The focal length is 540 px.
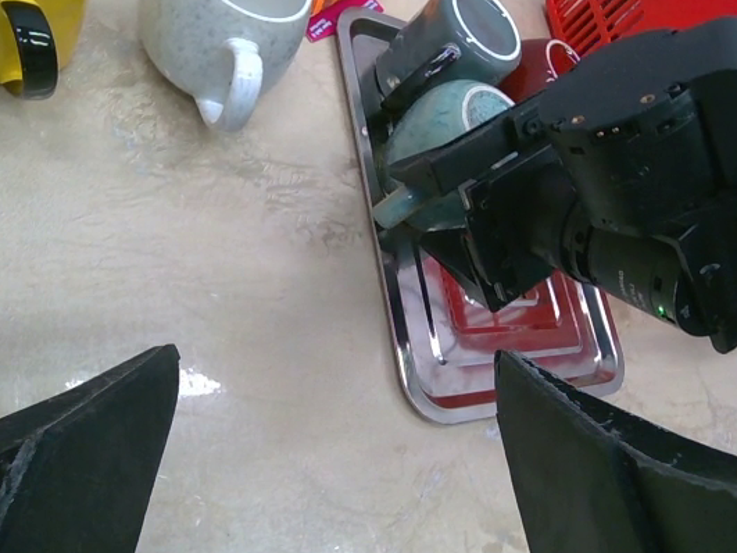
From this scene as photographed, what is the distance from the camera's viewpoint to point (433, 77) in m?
0.41

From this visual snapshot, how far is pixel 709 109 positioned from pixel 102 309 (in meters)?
0.28

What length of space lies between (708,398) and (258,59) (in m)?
0.57

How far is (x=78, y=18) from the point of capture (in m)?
0.27

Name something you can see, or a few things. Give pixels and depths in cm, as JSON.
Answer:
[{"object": "mug", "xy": [446, 121], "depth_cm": 35.7}, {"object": "steel tray", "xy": [453, 380], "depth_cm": 39.3}]

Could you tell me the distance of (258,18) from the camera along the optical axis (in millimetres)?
286

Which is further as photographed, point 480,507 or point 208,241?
point 480,507

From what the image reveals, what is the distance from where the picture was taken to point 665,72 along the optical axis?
171mm

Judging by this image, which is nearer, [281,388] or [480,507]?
[281,388]

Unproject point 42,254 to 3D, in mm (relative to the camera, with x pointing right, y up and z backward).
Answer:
(-166, 11, -271)

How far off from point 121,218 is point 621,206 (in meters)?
0.25

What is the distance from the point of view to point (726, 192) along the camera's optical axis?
0.611ft

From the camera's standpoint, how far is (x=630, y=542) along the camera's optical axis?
0.247 ft

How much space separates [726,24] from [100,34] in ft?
1.08

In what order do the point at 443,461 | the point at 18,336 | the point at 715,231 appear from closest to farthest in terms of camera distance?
the point at 715,231 → the point at 18,336 → the point at 443,461

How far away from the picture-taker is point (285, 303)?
1.111 feet

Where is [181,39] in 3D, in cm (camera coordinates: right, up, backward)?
(-10.4, 13.1, -29.4)

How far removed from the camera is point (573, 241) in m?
0.25
